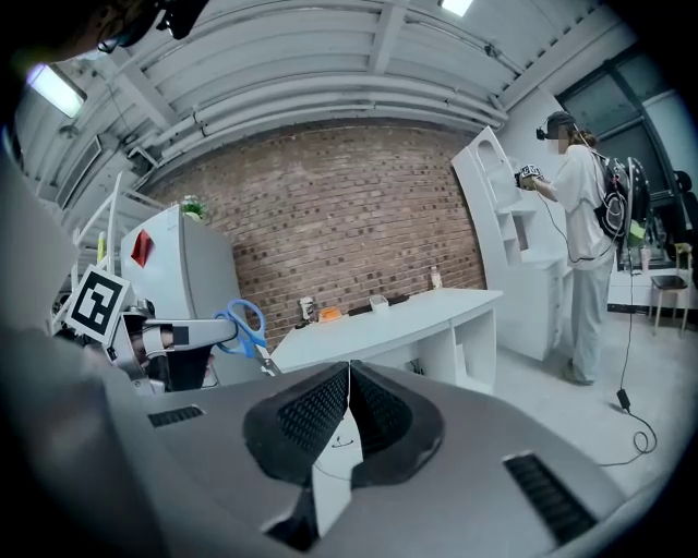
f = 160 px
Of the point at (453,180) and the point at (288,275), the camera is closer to the point at (288,275).
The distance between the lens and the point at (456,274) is one hundred thirty-three centimetres.
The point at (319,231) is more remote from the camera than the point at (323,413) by one hundred ten centimetres.
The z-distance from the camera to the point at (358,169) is one hundred twenty-one centimetres.
